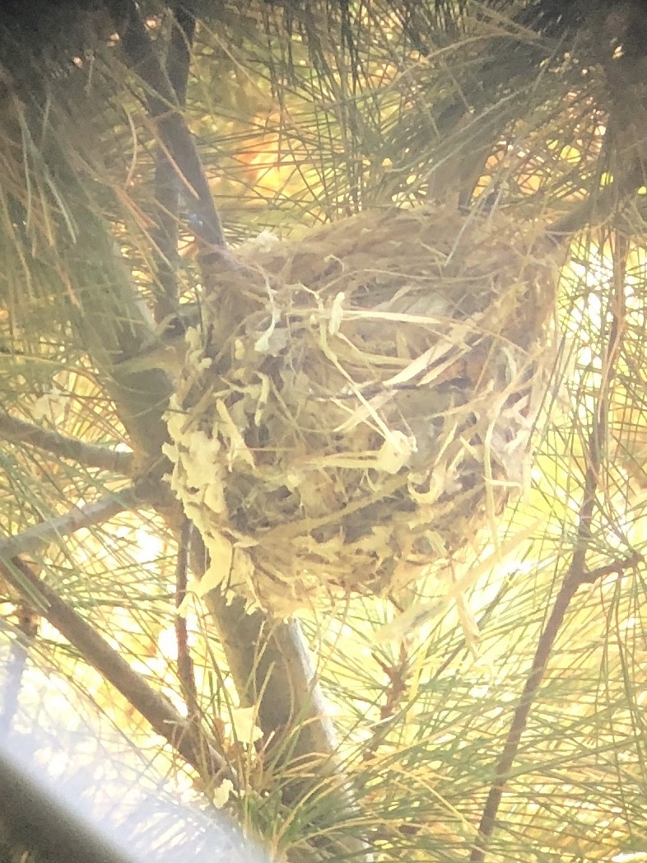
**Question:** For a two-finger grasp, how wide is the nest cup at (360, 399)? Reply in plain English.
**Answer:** Around 72 mm, I'd say.

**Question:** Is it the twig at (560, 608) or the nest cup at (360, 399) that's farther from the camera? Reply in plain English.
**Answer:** The twig is more distant.

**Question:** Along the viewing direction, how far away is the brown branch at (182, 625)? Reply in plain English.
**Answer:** 278 mm or so.

